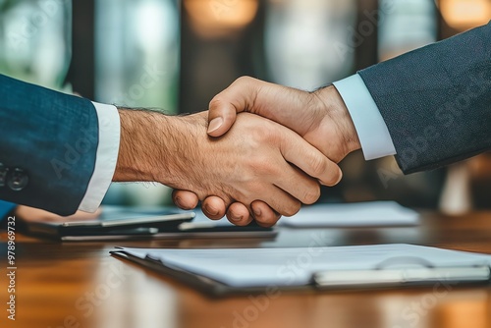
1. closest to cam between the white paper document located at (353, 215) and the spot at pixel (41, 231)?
It's the spot at pixel (41, 231).
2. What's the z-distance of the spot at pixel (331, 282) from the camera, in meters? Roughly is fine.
I'd say 0.9 m.
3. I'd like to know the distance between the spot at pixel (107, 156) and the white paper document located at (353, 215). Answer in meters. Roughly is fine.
They're about 0.5 m apart.
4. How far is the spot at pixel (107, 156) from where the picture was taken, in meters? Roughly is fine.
Its depth is about 1.2 m.
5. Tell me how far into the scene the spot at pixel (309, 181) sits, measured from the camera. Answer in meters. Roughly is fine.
Close to 1.3 m.
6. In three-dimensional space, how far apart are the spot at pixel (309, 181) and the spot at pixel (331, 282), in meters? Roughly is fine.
Approximately 0.5 m.
